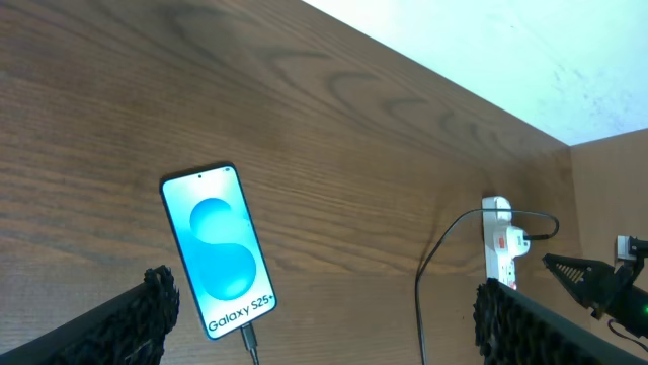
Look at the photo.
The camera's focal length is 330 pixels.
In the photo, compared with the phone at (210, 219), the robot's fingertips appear lower.
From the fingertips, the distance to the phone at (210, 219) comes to 0.250 m.
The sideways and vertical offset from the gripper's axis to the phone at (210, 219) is 0.113 m left and 0.100 m down.
